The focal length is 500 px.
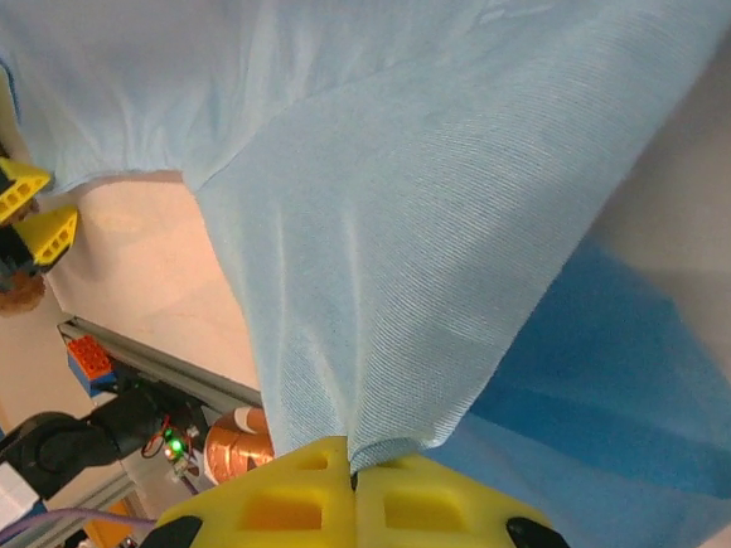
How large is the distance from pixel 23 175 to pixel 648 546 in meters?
0.50

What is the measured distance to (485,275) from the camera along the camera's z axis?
0.312 feet

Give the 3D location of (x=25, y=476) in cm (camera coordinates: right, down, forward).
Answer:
(-30.7, 18.4, 42.9)

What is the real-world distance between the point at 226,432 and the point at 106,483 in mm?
566

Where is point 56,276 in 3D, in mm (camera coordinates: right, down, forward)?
(-421, 3, 654)

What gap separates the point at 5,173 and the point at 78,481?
0.53 m

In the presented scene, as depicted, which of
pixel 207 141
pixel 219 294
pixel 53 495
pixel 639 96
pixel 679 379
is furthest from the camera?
pixel 53 495

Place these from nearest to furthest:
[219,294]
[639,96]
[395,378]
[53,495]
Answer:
[395,378] < [639,96] < [219,294] < [53,495]

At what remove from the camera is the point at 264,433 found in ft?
1.05

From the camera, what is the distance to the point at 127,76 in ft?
1.04

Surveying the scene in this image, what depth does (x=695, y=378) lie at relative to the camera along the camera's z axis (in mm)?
165

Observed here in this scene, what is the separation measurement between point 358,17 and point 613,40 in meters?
0.11

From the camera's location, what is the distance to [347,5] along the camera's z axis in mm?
195

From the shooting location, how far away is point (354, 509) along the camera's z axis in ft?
0.21

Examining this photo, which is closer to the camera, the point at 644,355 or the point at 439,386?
the point at 439,386

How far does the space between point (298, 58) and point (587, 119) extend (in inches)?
5.98

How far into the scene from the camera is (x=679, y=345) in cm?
16.5

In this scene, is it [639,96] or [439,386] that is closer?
[439,386]

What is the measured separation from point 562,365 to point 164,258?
322 mm

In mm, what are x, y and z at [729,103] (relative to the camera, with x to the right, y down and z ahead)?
(96, -45, 134)

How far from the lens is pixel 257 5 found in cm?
22.4

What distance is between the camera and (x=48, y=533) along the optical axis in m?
0.66

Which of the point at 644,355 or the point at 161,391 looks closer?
the point at 644,355
